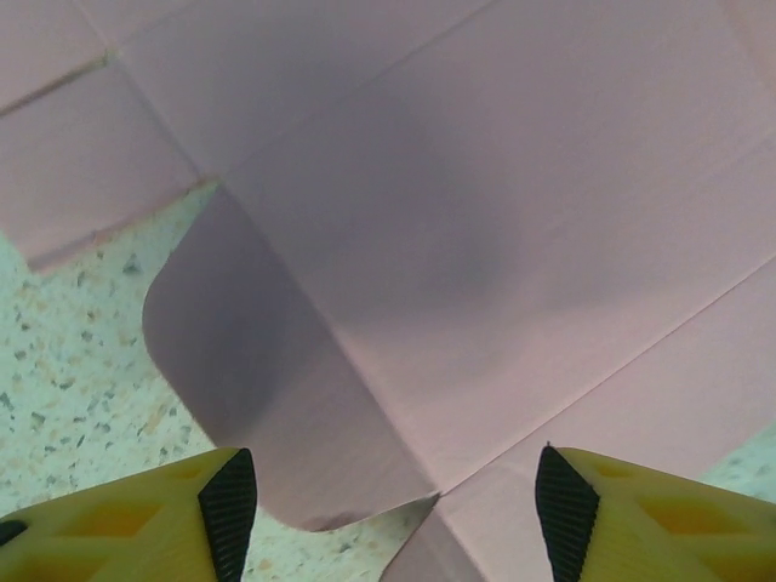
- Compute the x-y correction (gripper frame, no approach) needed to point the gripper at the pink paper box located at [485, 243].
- right 2.4 centimeters / up 2.9 centimeters
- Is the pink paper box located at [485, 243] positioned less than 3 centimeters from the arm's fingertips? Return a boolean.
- false
